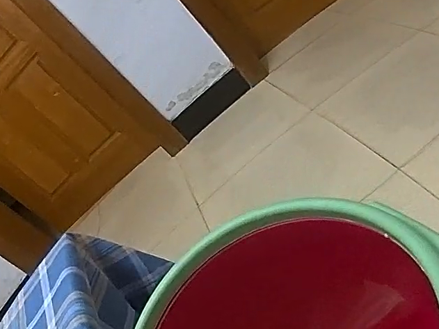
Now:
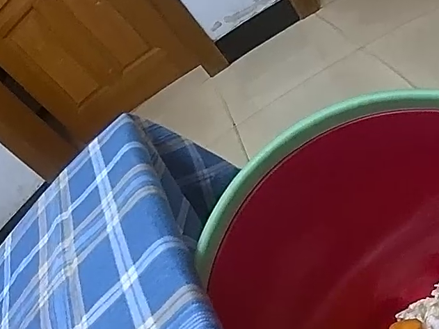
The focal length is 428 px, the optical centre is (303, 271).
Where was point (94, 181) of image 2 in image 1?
[42, 305]
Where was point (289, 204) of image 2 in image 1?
[201, 319]
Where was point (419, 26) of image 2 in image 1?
[363, 79]
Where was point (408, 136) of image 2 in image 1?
[294, 244]
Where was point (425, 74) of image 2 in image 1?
[372, 129]
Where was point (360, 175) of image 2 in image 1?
[261, 283]
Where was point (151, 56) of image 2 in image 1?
[113, 142]
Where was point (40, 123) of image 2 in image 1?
[15, 217]
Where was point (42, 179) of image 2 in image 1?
[24, 273]
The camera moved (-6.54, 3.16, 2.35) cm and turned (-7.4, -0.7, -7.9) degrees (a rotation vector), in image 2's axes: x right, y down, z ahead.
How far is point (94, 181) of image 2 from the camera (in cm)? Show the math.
Match in image 1: (42, 305)
Lens distortion: too large to triangulate
Estimated depth ≈ 34.5 cm
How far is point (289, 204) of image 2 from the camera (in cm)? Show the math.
Match in image 1: (201, 319)
Lens distortion: small
With the camera's turn undone = (201, 319) rotated by (7.4, 0.7, 7.9) degrees = (205, 250)
Shift in x = 205 - 289 = -84 px
Pixels from centre = 205 - 303 = -98 px
Depth = (focal length · move right - pixels from centre · move ahead) / shift = (428 · (-6.54) - (-98) · 2.35) / (-84) = (-2799.12 - (-230.3)) / (-84) = -2568.82 / (-84) = 30.6 cm
